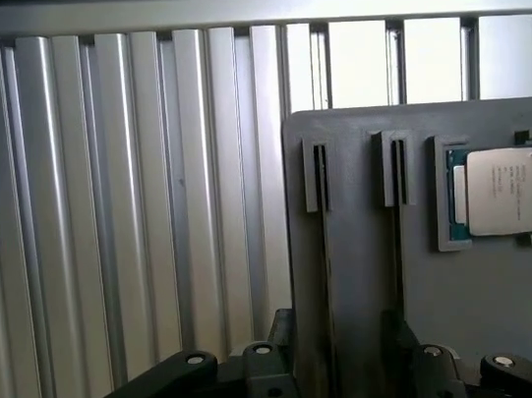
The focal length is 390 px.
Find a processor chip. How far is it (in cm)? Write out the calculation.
Pixel: (502, 176)
Endpoints: (504, 148), (509, 234)
Size in pixels = √((509 − 504)² + (234 − 148)²) = 86 px
True size ≈ 4.2 cm
Distance from the camera = focal length × true size / size in pixels = 390 × 4.2 / 86 = 19.0 cm
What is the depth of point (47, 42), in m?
0.199
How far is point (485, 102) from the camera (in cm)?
19.8
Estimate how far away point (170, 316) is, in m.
0.211
